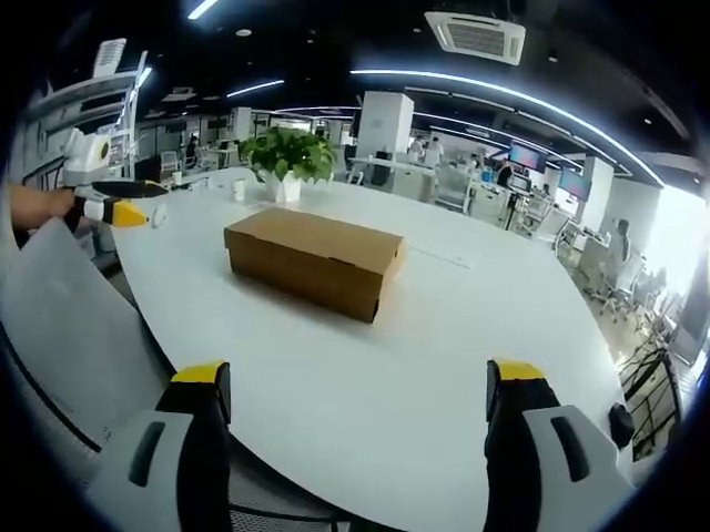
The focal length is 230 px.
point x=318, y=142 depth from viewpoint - 31 inches
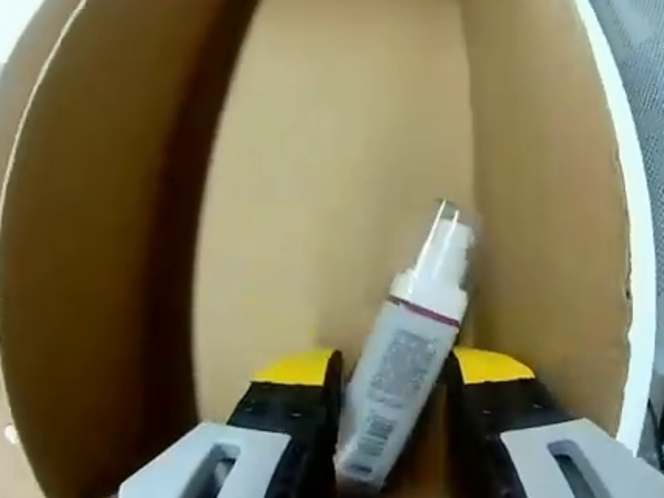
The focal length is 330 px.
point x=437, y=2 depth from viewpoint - 6 inches
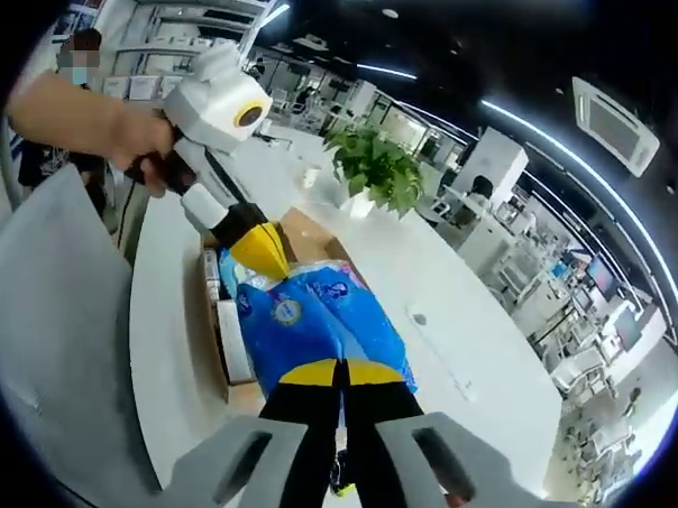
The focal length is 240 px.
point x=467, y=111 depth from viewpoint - 168 inches
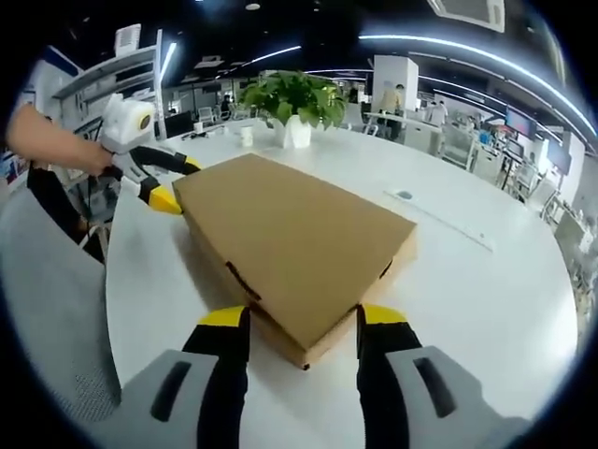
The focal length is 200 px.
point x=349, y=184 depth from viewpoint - 18 inches
